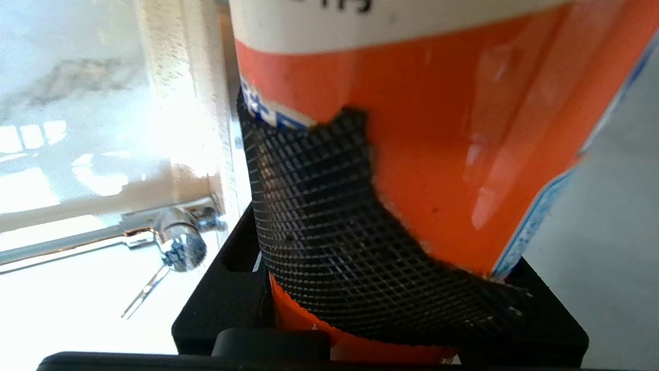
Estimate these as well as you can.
quick q: the surface at (x=56, y=118) farther from cam than the surface at (x=88, y=332)?
(A) Yes
(B) No
B

With the surface at (x=549, y=340) as zero, what's the depth of the surface at (x=125, y=287)?
(A) 38 cm
(B) 58 cm
A

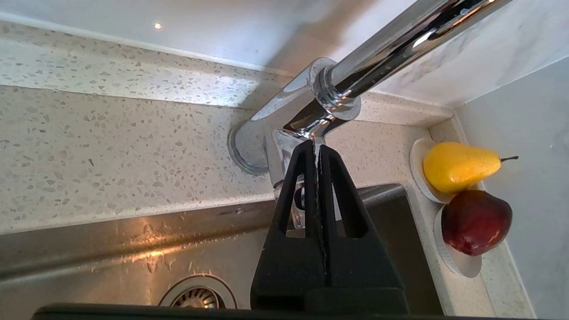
quick q: the surface at (x=428, y=27) farther from cam than the surface at (x=257, y=173)?
(A) Yes
(B) No
B

With the surface at (x=234, y=180) as zero, what's the depth of the surface at (x=490, y=239)?
(A) 7 cm
(B) 12 cm
B

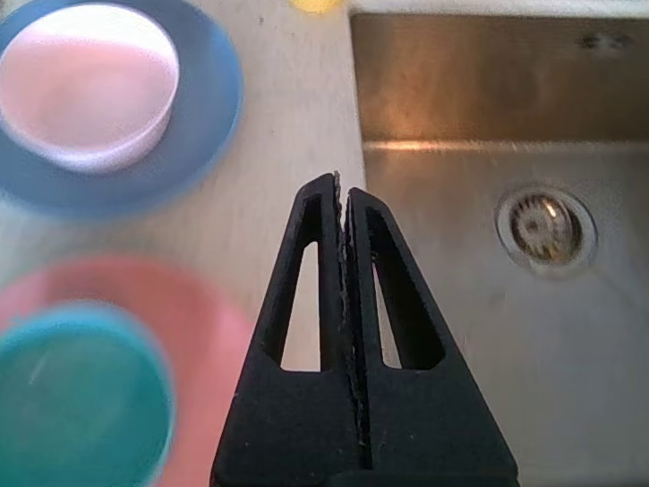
quick q: the surface at (x=183, y=421) farther from cam than the surface at (x=301, y=144)?
(A) No
(B) Yes
A

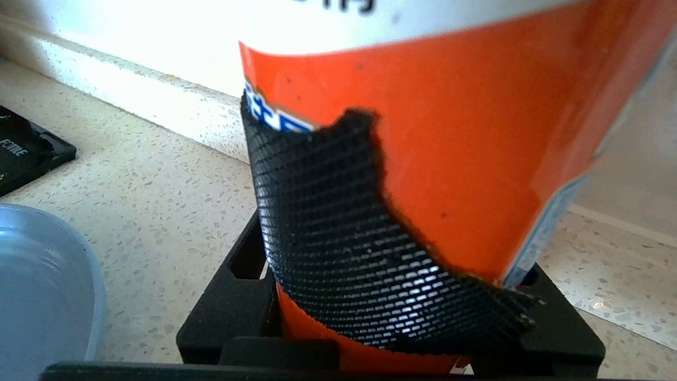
quick q: the surface at (x=641, y=195) farther from cam than the surface at (x=168, y=186)?
(A) No
(B) Yes
A

